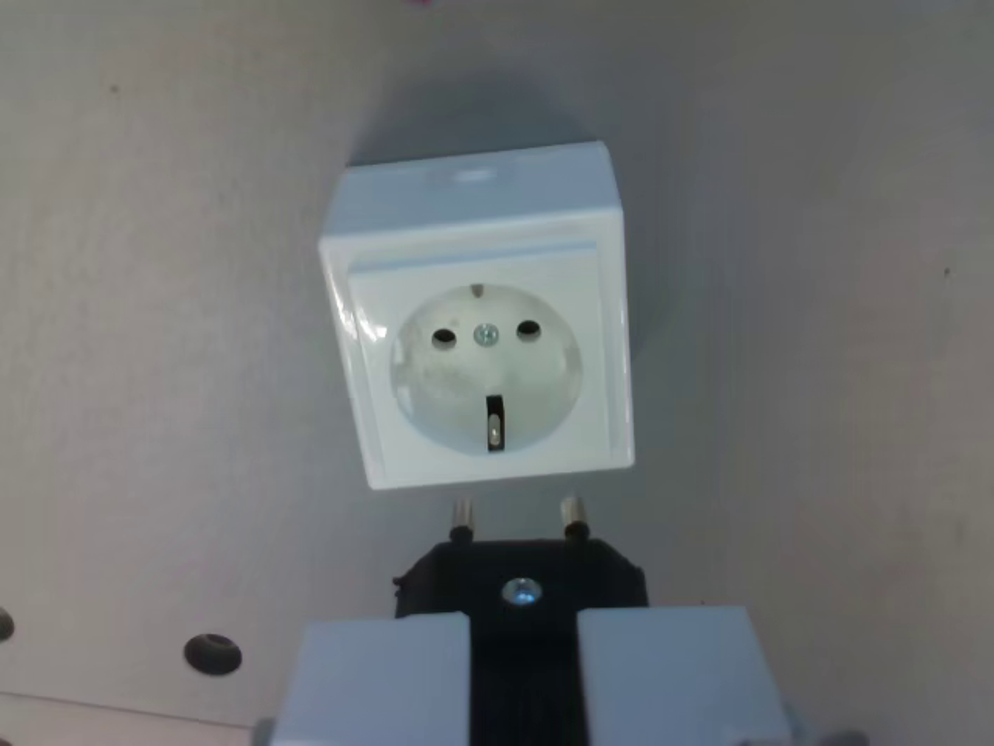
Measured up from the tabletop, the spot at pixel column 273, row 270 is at 0cm.
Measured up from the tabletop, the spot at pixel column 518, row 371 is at 3cm.
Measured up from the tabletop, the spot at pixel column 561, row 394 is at 4cm.
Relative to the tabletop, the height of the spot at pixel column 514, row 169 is 2cm.
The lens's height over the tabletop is 21cm.
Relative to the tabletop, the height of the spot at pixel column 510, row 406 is 4cm.
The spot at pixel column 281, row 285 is 0cm above the tabletop.
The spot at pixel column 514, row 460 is 5cm above the tabletop.
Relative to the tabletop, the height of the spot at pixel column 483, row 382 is 3cm.
